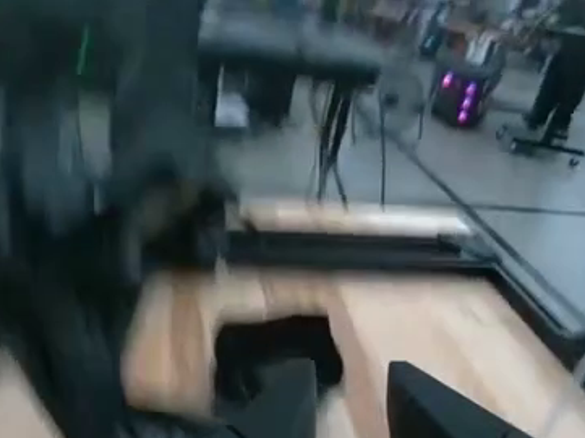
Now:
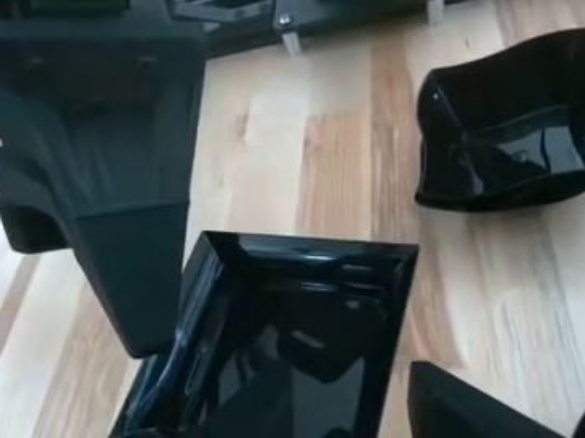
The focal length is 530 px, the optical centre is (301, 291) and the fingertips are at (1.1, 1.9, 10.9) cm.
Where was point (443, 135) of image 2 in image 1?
[230, 363]
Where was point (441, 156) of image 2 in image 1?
[228, 376]
